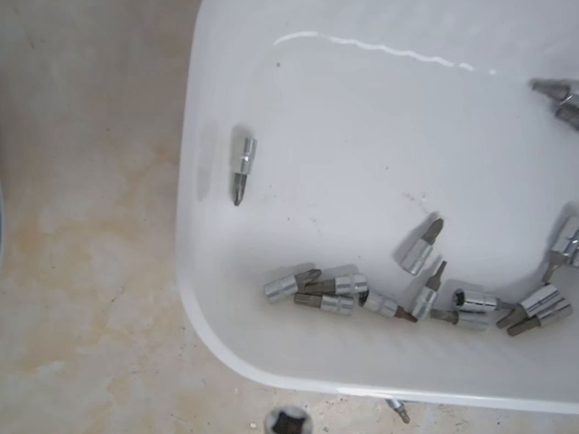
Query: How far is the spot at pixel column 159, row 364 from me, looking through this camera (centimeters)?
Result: 20.2 cm
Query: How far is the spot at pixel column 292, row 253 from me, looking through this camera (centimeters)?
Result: 20.5 cm
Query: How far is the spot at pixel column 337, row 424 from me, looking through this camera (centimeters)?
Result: 22.1 cm
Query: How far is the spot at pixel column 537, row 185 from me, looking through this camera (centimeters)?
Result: 22.2 cm
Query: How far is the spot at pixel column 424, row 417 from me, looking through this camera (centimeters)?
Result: 23.0 cm
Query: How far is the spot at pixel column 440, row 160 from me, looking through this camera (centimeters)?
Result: 21.1 cm
